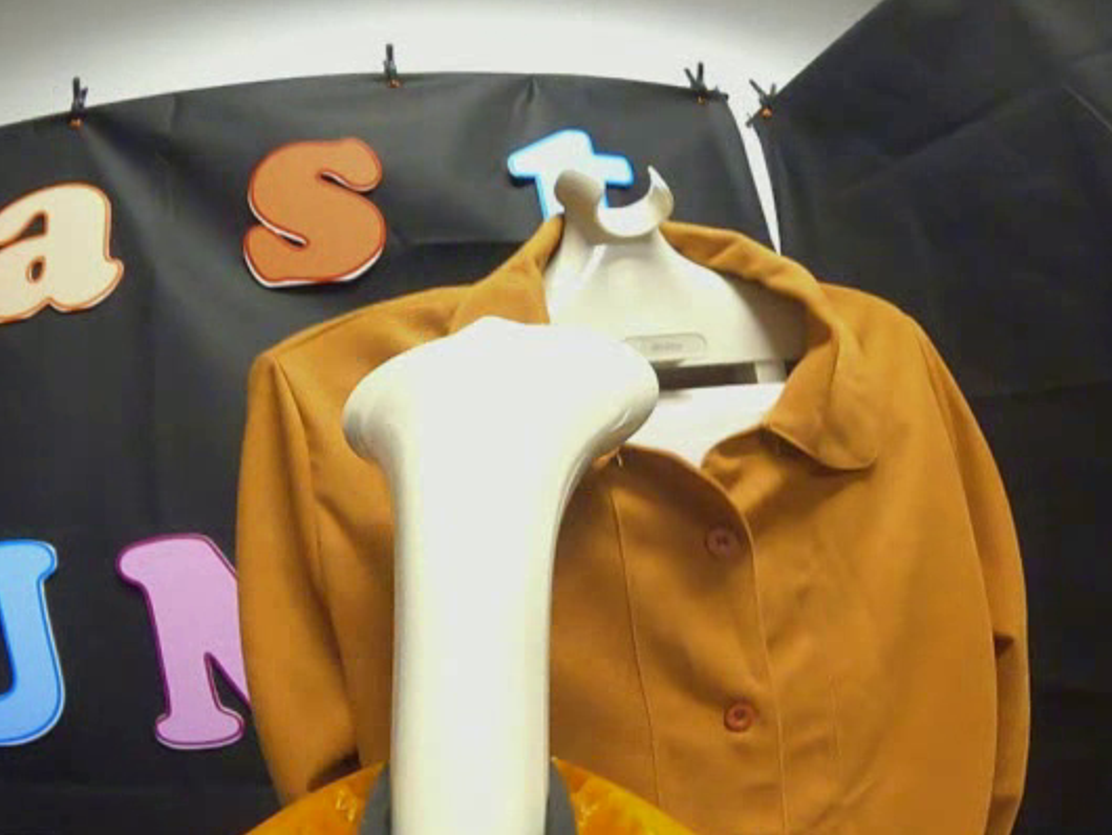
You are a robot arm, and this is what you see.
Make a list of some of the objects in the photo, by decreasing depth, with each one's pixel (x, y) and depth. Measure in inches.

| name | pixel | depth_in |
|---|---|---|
| blue letter | [542, 160] | 39.3 |
| orange letter | [317, 223] | 35.4 |
| pink letter | [187, 584] | 30.9 |
| white mannequin | [613, 271] | 14.1 |

